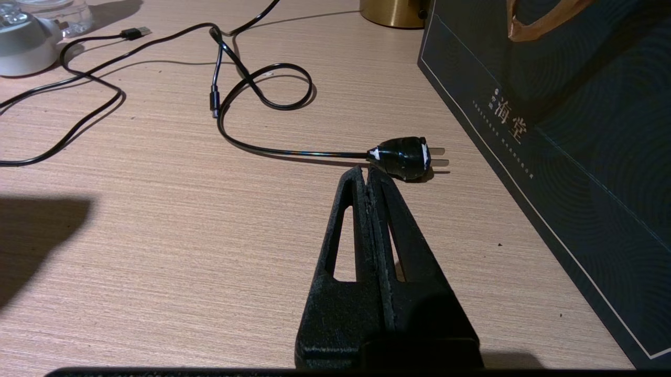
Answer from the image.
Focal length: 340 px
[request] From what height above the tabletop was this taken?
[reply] 18.4 cm
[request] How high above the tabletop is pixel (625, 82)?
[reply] 10.7 cm
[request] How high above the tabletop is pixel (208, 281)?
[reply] 0.0 cm
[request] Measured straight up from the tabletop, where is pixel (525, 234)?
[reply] 0.0 cm
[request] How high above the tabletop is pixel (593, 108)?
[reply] 8.9 cm
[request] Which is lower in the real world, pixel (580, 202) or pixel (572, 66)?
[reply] Pixel (580, 202)
